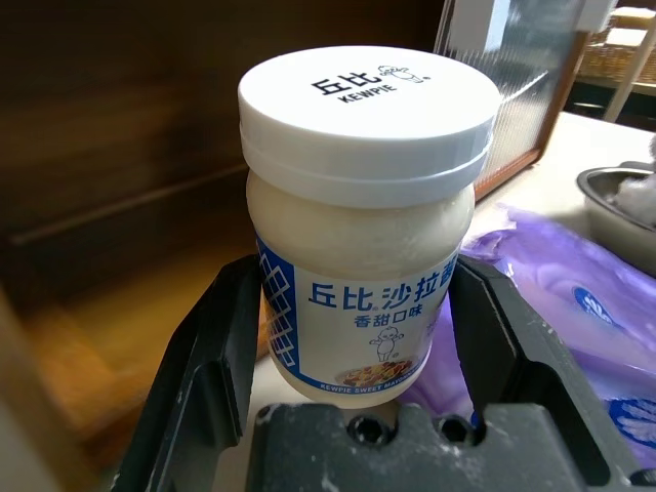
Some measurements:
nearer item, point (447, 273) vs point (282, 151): point (282, 151)
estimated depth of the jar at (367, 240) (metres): 0.077
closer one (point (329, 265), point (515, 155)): point (329, 265)
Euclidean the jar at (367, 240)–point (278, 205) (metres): 0.019
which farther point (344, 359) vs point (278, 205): point (344, 359)
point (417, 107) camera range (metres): 0.074
